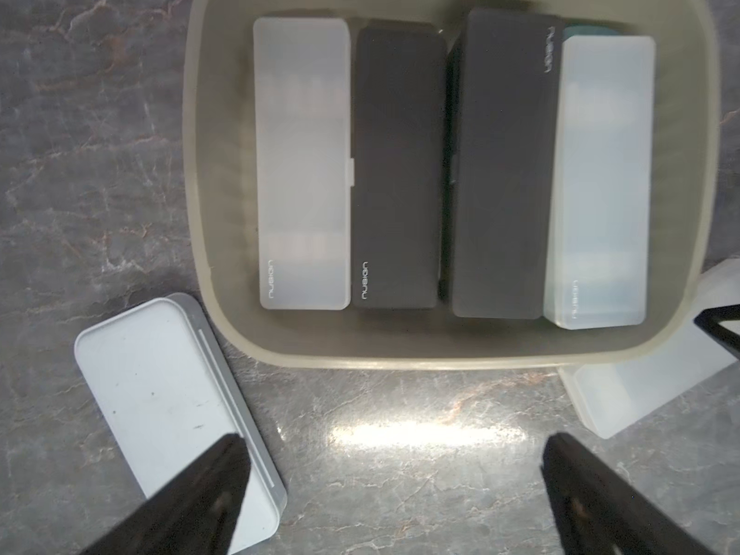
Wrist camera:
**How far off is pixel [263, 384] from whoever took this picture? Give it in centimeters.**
About 28.4 centimeters

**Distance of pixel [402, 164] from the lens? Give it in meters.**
About 0.235 meters

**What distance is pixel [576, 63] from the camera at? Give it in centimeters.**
About 20.7 centimeters

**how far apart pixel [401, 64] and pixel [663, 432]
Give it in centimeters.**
About 39.7 centimeters

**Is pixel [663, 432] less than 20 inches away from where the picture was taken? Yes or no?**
Yes

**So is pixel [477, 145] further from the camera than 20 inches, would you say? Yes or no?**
No

